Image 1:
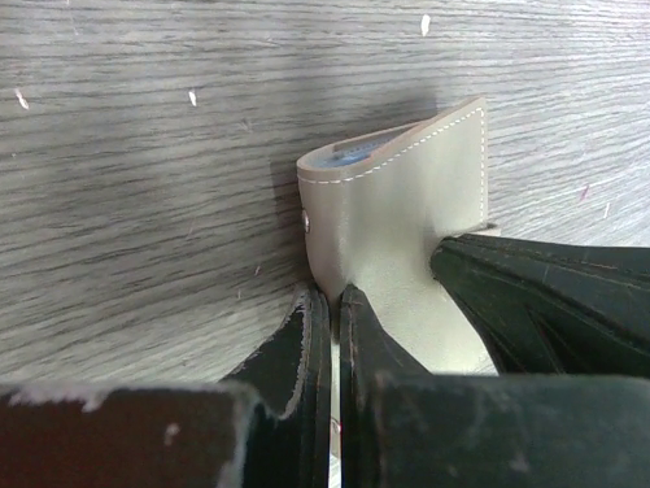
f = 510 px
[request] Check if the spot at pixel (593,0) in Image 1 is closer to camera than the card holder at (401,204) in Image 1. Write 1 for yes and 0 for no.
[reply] 0
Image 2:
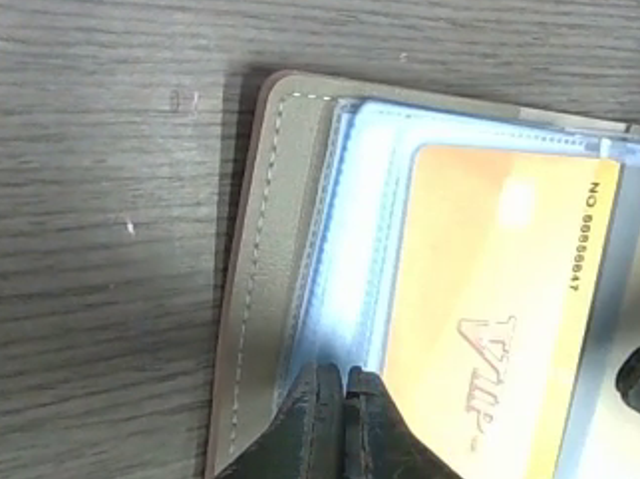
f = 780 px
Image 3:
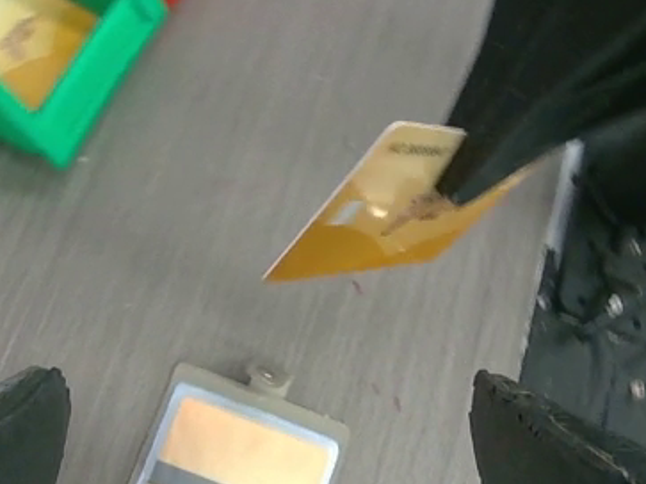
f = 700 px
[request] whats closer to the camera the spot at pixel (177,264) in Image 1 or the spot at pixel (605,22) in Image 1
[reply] The spot at pixel (177,264) in Image 1.
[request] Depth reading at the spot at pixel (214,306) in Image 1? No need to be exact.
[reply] 14 centimeters.
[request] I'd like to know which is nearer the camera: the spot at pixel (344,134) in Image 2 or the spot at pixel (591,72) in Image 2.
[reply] The spot at pixel (344,134) in Image 2.
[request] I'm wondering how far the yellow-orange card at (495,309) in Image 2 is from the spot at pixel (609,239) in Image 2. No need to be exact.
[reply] 4 centimeters.
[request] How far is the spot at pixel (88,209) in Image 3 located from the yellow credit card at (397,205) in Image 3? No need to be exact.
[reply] 26 centimeters.
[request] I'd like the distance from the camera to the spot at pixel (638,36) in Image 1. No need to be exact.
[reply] 25 centimeters.
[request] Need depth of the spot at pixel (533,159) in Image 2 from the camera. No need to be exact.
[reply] 16 centimeters.
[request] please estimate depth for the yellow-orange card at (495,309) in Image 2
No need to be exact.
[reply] 16 centimeters.
